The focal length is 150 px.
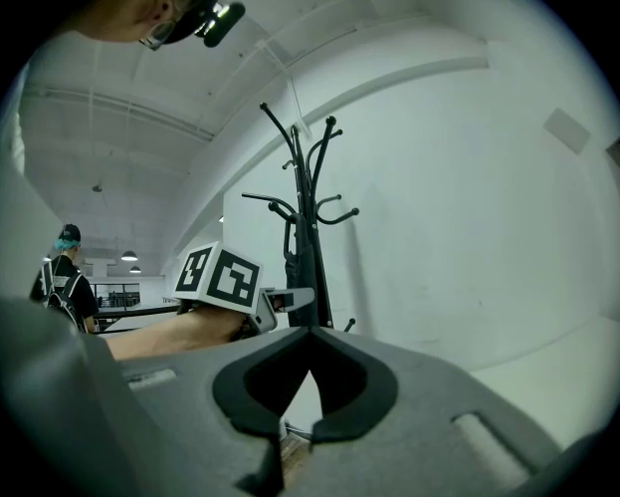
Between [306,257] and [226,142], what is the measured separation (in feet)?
6.874

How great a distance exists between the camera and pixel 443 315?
0.410m

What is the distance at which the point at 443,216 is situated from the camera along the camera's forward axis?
44.1 cm

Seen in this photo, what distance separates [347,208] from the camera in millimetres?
663

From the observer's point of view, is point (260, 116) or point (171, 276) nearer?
point (260, 116)

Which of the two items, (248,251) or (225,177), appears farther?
(225,177)

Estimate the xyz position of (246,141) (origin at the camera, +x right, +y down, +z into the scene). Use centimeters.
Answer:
(-61.5, -103.4, 121.9)

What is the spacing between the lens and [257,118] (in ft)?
3.879

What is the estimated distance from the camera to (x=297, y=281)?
1.008ft

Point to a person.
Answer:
(66, 271)

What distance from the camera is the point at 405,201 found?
20.64 inches

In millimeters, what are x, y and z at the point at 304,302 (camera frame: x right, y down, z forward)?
(-10, 88, 238)

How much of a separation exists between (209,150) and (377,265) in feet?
9.409

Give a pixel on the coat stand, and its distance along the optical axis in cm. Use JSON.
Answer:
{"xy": [308, 196], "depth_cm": 41.1}

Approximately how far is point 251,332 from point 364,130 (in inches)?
35.96

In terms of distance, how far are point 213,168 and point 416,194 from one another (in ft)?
7.227

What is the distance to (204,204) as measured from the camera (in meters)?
1.665

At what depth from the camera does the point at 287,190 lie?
2.916 feet
